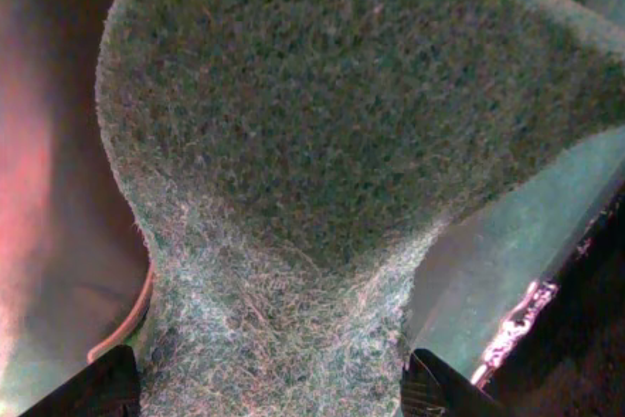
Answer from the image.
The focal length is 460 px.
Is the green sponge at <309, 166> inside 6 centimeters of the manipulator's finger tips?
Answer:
Yes
